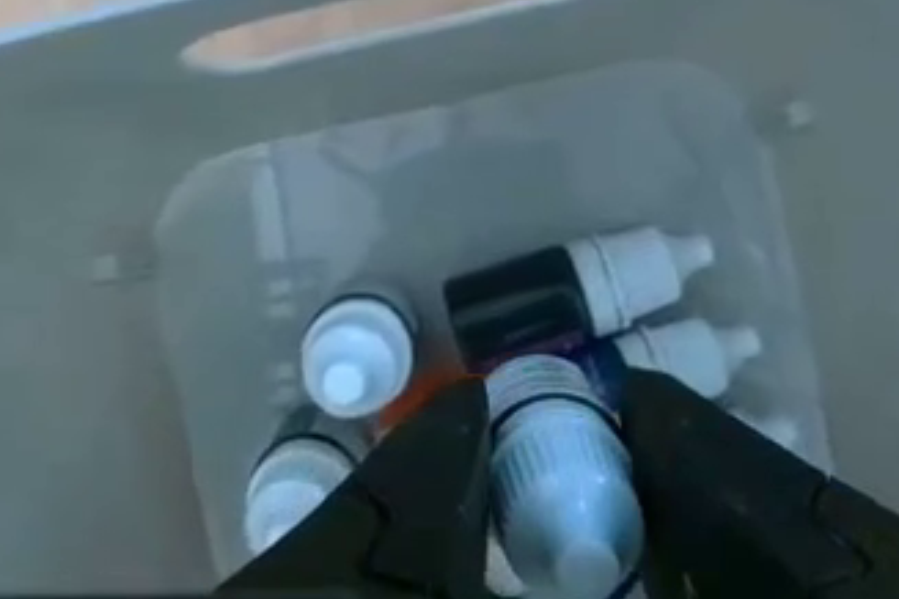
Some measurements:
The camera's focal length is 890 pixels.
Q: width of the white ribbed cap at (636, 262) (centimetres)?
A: ~1.3 centimetres
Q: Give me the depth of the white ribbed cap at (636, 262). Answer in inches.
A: ~5.7 inches
